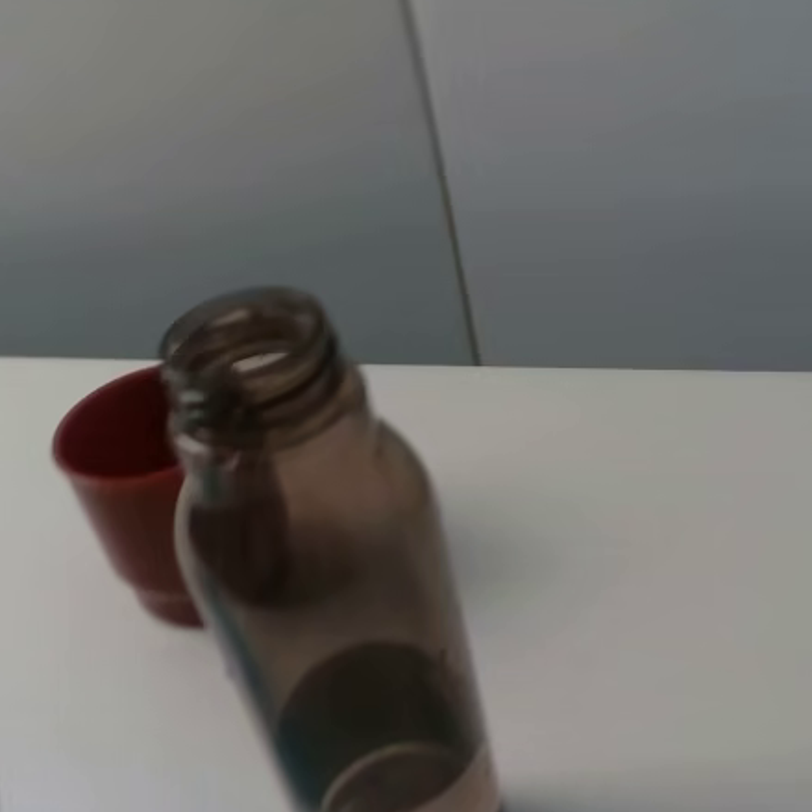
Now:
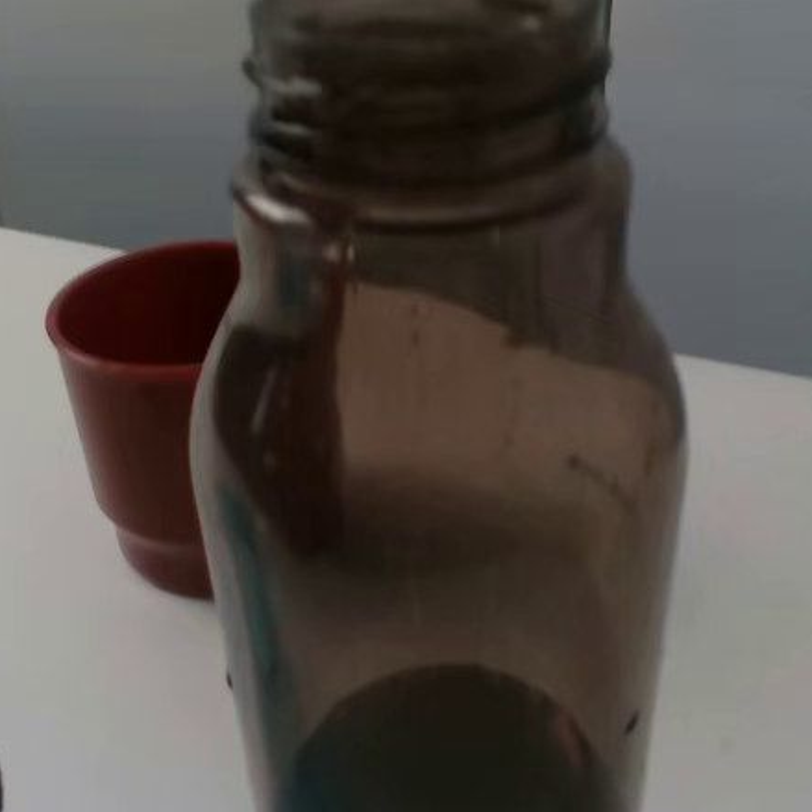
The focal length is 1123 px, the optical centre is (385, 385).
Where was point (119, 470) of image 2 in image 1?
[126, 551]
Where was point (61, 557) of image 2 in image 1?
[95, 619]
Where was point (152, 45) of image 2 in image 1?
[70, 181]
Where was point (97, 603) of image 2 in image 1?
[129, 647]
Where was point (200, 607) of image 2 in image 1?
[204, 634]
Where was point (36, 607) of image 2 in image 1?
[85, 660]
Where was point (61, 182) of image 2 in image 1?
[15, 301]
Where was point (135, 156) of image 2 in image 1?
[74, 270]
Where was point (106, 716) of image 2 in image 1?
[153, 724]
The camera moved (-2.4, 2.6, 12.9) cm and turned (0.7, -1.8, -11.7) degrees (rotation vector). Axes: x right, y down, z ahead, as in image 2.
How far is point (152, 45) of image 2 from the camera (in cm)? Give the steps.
Match in image 1: (70, 181)
Lens distortion: small
Corrected for the turn = (70, 181) rotated by (-0.7, 1.8, 11.7) degrees = (154, 141)
Parallax in y = 141 - 45 = 96 px
Pixels from centre = 141 - 385 = -244 px
Depth = (focal length * move down - pixels from centre * move ahead) / parallax = (1123 * 2.6 - (-244) * 12.9) / 96 = (2919.8 - (-3147.6)) / 96 = 6067.4 / 96 = 63.2 cm
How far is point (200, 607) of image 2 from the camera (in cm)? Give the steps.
Match in image 1: (204, 634)
Lens distortion: small
Corrected for the turn = (204, 634) rotated by (-0.7, 1.8, 11.7) degrees = (191, 609)
Parallax in x = 191 - 200 = -9 px, too small to triangulate
Depth: about 35.3 cm
